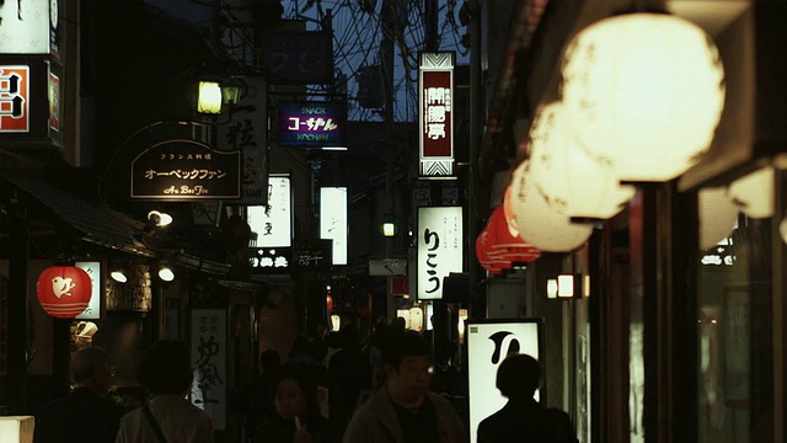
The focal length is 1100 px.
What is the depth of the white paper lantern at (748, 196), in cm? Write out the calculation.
Edge pixels: (762, 168), (762, 218)
Physical span ~ 30.3 cm
Apparent span = 218 - 168 = 50 px
Depth = focal length * physical span / apparent span = 1100 * 30.3 / 50 = 666.6 cm
